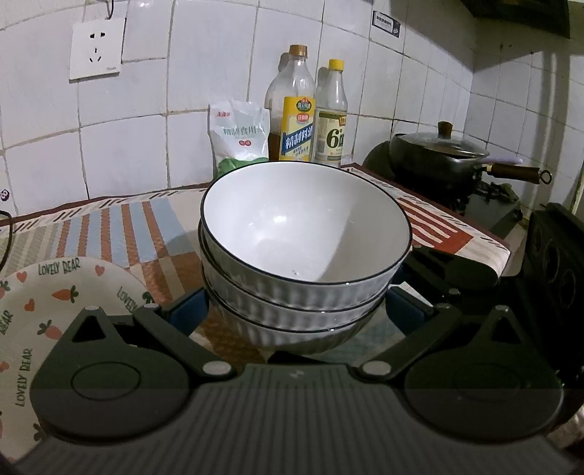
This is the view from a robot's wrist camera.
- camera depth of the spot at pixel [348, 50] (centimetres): 52.4
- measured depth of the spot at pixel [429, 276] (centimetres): 17.1
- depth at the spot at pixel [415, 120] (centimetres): 77.9
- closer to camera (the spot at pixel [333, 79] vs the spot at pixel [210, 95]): spot at pixel [210, 95]
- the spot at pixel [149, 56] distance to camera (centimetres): 32.1
